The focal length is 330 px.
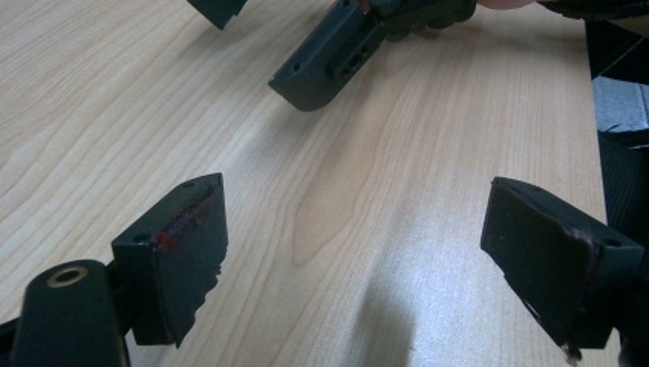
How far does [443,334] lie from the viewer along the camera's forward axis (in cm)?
11.9

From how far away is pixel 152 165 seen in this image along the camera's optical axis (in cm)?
14.5

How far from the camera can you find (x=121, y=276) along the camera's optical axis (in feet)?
0.208

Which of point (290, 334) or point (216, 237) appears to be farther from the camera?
point (290, 334)

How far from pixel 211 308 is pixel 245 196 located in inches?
1.85

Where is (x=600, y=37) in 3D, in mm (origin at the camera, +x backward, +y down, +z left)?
(-262, -116, -221)

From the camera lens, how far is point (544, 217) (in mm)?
75

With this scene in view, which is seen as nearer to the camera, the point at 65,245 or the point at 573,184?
the point at 65,245

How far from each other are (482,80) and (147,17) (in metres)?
0.213

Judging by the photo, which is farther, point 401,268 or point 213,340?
point 401,268

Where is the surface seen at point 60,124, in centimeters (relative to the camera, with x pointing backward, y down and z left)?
(-15.2, -2.7, 12.1)

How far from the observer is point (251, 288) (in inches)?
4.77

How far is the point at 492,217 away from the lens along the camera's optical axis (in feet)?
0.308

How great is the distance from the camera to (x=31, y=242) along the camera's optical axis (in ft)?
0.396

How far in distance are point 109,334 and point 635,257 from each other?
0.091m

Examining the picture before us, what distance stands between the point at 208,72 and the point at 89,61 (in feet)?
0.206

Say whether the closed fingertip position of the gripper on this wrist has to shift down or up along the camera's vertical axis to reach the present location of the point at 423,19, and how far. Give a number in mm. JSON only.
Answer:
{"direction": "up", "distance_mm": 62}

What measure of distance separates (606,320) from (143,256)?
9.2 cm

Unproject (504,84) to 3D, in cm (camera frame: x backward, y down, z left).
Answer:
(-20.9, -6.2, -11.5)

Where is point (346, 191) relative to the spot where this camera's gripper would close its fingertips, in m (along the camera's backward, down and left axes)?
(-0.037, -0.003, 0.000)

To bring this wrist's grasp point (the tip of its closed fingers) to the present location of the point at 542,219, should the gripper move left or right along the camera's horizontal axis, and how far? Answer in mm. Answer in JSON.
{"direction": "right", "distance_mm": 39}

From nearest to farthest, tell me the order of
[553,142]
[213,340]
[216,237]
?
[216,237]
[213,340]
[553,142]

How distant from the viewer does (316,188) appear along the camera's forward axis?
14.9 cm

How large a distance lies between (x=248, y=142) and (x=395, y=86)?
0.310 ft

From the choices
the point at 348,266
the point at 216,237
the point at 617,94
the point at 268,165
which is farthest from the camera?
the point at 617,94

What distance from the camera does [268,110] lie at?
172 millimetres

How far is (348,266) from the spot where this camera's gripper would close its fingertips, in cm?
3.2
